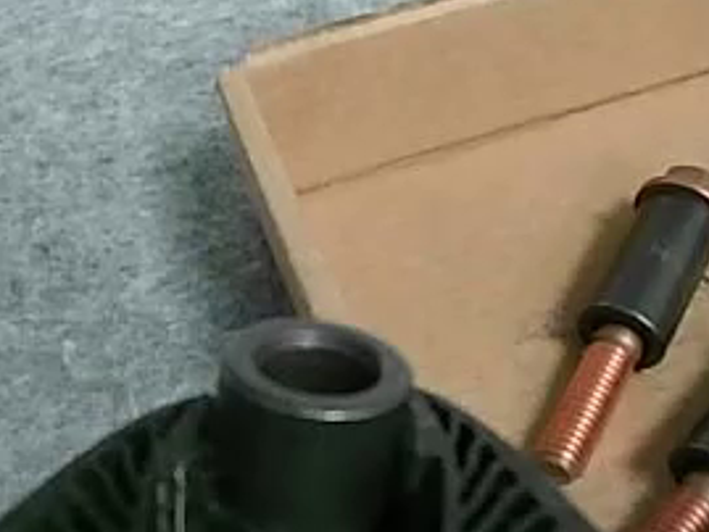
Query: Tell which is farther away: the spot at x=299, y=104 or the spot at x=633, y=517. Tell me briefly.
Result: The spot at x=299, y=104 is the farther one.
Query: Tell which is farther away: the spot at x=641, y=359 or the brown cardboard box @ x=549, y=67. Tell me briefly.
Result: The brown cardboard box @ x=549, y=67 is the farther one.
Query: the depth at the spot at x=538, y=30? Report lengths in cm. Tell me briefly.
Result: I'd say 26.3 cm.
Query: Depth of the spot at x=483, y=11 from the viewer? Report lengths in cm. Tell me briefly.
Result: It's about 25.4 cm away.
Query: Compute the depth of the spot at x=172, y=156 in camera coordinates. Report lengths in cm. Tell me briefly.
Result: It's about 28.6 cm away.
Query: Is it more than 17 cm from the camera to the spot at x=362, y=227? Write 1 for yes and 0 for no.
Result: 1
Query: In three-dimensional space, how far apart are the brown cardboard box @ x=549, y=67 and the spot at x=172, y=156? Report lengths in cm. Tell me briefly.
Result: I get 9.2 cm.
